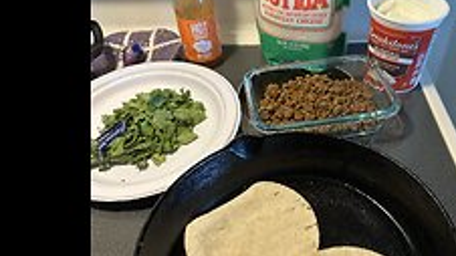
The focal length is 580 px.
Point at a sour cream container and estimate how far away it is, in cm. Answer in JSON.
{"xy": [404, 31], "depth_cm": 65.4}
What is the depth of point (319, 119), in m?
0.661
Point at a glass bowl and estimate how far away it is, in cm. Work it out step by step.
Location: (331, 71)
Endpoints: (243, 95), (398, 99)
Size in pixels = sqrt((398 - 243)**2 + (99 - 95)**2) = 155 px
Physical size ~ 19.0 cm
Distance from the camera = focal length * physical size / size in pixels = 580 * 19.0 / 155 = 71.1 cm
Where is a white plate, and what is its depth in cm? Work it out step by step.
Location: (186, 154)
Endpoints: (91, 182), (220, 75)
Size in pixels = sqrt((220 - 91)**2 + (182 - 75)**2) = 168 px
Physical size ~ 20.2 cm
Distance from the camera = focal length * physical size / size in pixels = 580 * 20.2 / 168 = 69.7 cm
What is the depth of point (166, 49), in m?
0.777
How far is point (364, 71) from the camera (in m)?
0.727
